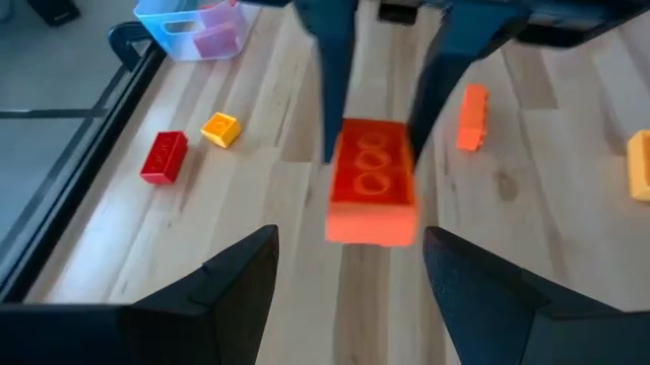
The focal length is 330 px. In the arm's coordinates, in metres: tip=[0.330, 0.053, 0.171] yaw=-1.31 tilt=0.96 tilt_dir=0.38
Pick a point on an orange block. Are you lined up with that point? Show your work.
Orange block: at (373, 207)
Spot straight below the gripper: (357, 242)
Offset right in the image ≈ 0.006 m
Offset up in the image ≈ 0.007 m
Image right, in the arm's axes = (cos(yaw), sin(yaw)) = (cos(-1.31), sin(-1.31)) = (0.258, -0.966)
Image up, in the arm's axes = (-sin(yaw), cos(yaw)) = (0.966, 0.258)
Move = offset right · image right + offset up · image up = 0.006 · (0.258, -0.966) + 0.007 · (0.966, 0.258) = (0.008, -0.004) m
Goal = tip + move = (0.330, 0.053) + (0.008, -0.004) = (0.338, 0.049) m
Length of the move = √(0.008² + (-0.004)²) = 0.009 m
Lined up (within 0.02 m)? 0.009 < 0.02, so yes
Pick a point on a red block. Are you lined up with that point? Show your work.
Red block: at (164, 162)
Spot straight below the gripper: (357, 242)
Offset right in the image ≈ -0.229 m
Offset up in the image ≈ 0.189 m
Image right, in the arm's axes = (cos(yaw), sin(yaw)) = (cos(-1.31), sin(-1.31)) = (0.258, -0.966)
Image up, in the arm's axes = (-sin(yaw), cos(yaw)) = (0.966, 0.258)
Move = offset right · image right + offset up · image up = -0.229 · (0.258, -0.966) + 0.189 · (0.966, 0.258) = (0.123, 0.270) m
Goal = tip + move = (0.330, 0.053) + (0.123, 0.270) = (0.453, 0.323) m
Length of the move = √(0.123² + 0.270²) = 0.297 m
Lined up (within 0.02 m)? 0.297 ≥ 0.02, so no
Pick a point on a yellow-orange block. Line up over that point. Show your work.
Yellow-orange block: at (221, 128)
Spot straight below the gripper: (357, 242)
Offset right in the image ≈ -0.167 m
Offset up in the image ≈ 0.233 m
Image right, in the arm's axes = (cos(yaw), sin(yaw)) = (cos(-1.31), sin(-1.31)) = (0.258, -0.966)
Image up, in the arm's axes = (-sin(yaw), cos(yaw)) = (0.966, 0.258)
Move = offset right · image right + offset up · image up = -0.167 · (0.258, -0.966) + 0.233 · (0.966, 0.258) = (0.182, 0.221) m
Goal = tip + move = (0.330, 0.053) + (0.182, 0.221) = (0.512, 0.274) m
Length of the move = √(0.182² + 0.221²) = 0.286 m
Lined up before the move (within 0.02 m)? 0.286 ≥ 0.02, so no
